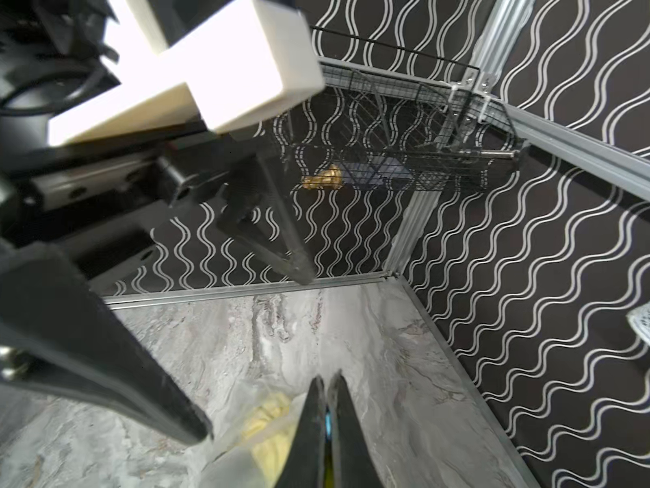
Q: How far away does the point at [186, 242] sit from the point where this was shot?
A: The camera is 51.2 centimeters from the point at [186, 242].
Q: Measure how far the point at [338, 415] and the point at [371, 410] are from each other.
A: Around 42.4 centimeters.
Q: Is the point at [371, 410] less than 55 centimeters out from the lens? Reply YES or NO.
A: YES
